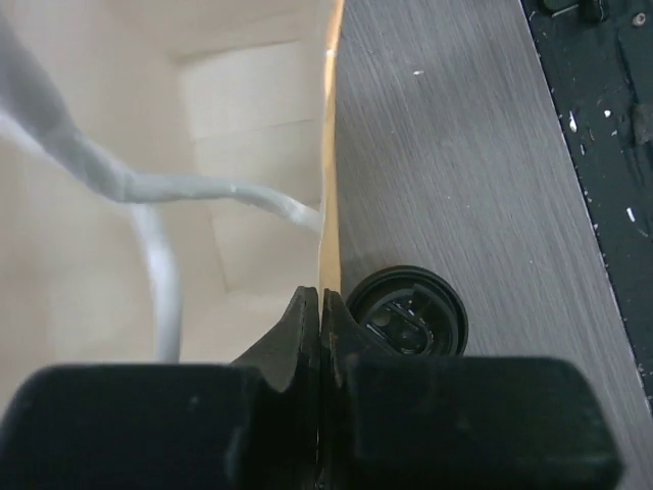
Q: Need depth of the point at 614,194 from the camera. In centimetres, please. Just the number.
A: 34.0
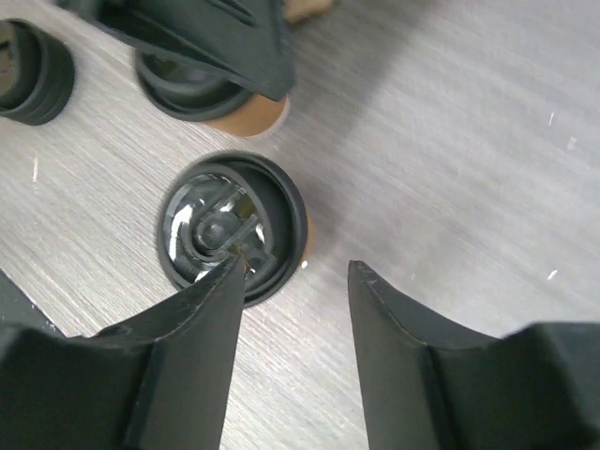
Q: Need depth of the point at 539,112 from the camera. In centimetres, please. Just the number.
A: 25.6
